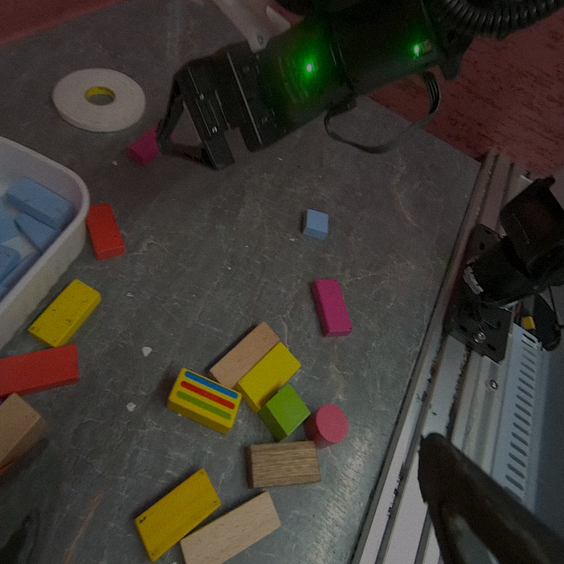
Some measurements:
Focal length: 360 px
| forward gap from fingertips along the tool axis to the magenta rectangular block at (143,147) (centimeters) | 41.6 |
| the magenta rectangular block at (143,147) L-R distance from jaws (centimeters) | 12.5 left |
